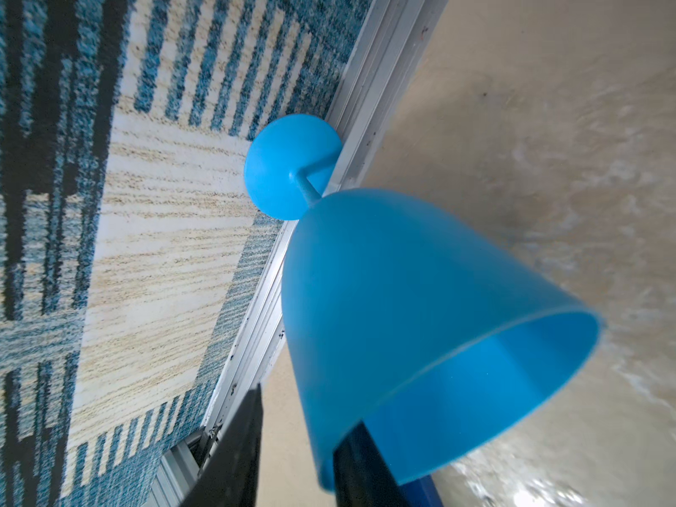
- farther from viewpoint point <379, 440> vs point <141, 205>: point <141, 205>
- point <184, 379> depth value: 27.2 centimeters
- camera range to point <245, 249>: 23.6 centimeters
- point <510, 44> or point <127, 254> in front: point <510, 44>
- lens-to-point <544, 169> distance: 12.5 centimeters
